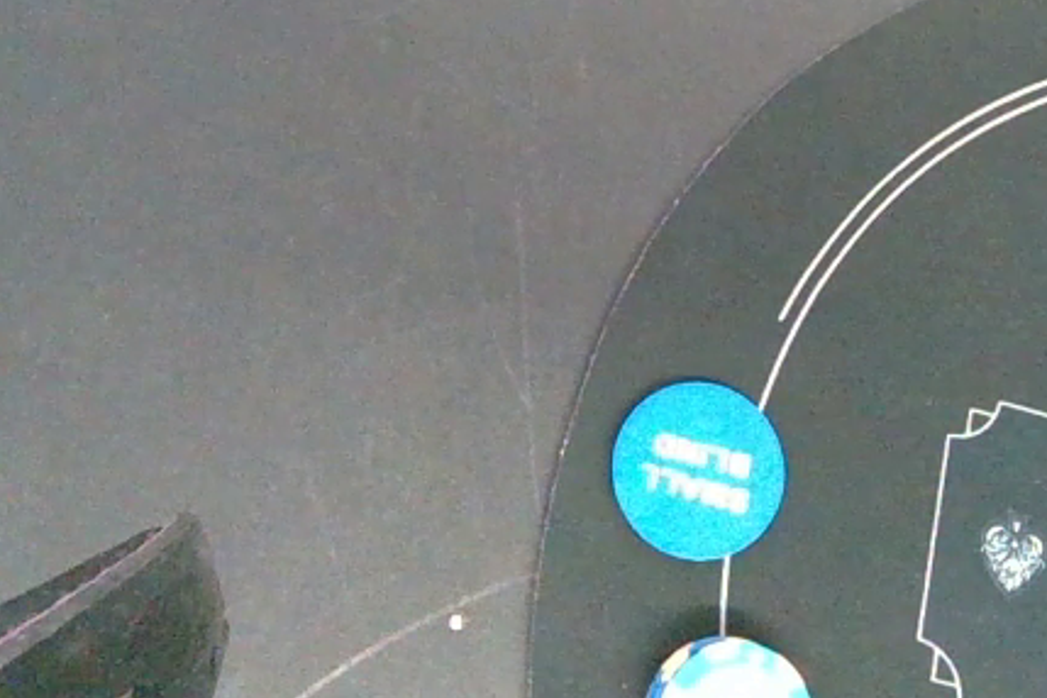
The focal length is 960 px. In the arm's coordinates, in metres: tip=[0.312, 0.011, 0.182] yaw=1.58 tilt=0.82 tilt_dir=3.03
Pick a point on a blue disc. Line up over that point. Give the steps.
Blue disc: pixel (696, 455)
Going straight down, the gripper lands at: (580, 607)
Offset right in the image ≈ 0.030 m
Offset up in the image ≈ 0.040 m
Image right, in the arm's axes = (cos(yaw), sin(yaw)) = (cos(1.58), sin(1.58)) = (-0.009, 1.000)
Image up, in the arm's axes = (-sin(yaw), cos(yaw)) = (-1.000, -0.009)
Move = offset right × image right + offset up × image up = 0.030 × (-0.009, 1.000) + 0.040 × (-1.000, -0.009) = (-0.040, 0.030) m
Goal = tip + move = (0.312, 0.011) + (-0.040, 0.030) = (0.272, 0.041) m
Distance to move = √((-0.040)² + 0.030²) = 0.050 m
Lined up before moving (within 0.02 m)? 0.050 ≥ 0.02, so no
